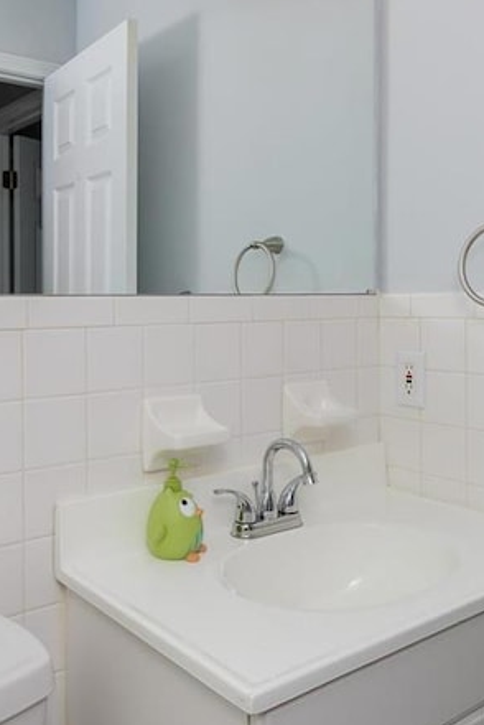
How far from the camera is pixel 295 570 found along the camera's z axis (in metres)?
1.35

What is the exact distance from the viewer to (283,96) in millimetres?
1516

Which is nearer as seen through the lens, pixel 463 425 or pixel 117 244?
pixel 117 244

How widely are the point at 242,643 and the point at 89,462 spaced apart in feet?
1.39

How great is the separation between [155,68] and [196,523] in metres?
0.77

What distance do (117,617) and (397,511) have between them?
26.8 inches

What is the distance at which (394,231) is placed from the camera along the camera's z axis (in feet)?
5.38

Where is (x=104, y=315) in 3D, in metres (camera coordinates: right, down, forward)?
(-0.22, -0.08, 1.24)

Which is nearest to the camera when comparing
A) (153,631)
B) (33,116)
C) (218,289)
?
(153,631)

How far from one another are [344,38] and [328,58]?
0.07 metres

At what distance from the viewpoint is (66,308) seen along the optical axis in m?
1.19

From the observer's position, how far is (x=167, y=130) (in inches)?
52.2

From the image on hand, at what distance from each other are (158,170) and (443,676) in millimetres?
899

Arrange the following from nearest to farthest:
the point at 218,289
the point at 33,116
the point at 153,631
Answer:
1. the point at 153,631
2. the point at 33,116
3. the point at 218,289

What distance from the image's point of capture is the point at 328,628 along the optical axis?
96 centimetres

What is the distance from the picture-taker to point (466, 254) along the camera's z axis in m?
1.44

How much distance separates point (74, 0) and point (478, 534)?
1121 mm

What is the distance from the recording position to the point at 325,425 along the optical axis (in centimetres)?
149

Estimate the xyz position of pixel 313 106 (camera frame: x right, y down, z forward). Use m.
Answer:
(0.15, -0.53, 1.56)

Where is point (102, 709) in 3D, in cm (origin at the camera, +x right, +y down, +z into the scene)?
(-20, 50, 113)

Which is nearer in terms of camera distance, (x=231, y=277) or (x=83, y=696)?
(x=83, y=696)

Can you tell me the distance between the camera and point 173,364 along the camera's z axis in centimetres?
132
